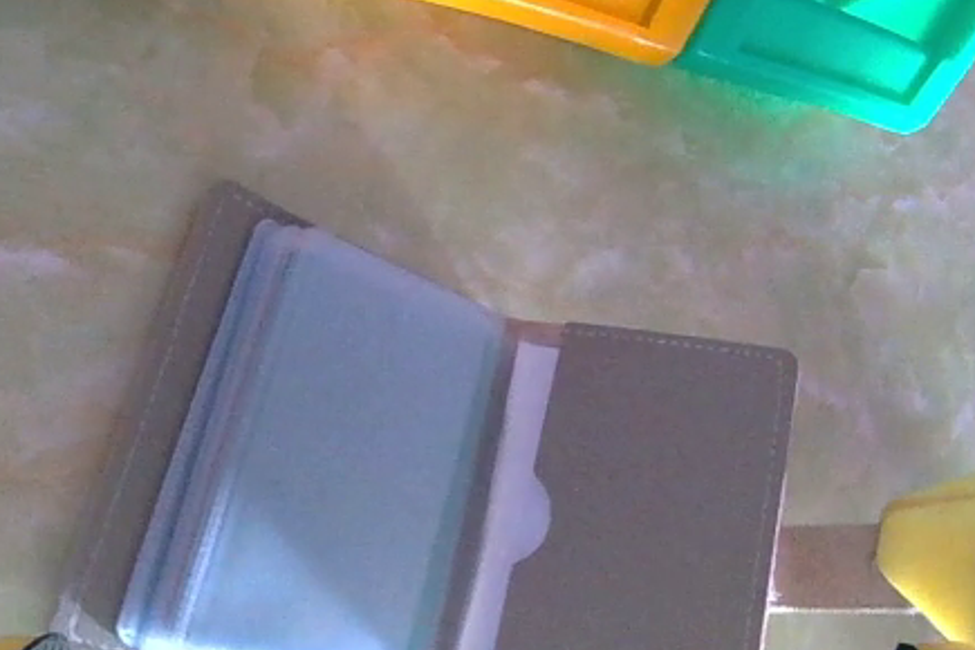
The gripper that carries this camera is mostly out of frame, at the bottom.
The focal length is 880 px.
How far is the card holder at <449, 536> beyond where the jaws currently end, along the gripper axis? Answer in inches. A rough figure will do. 4 in
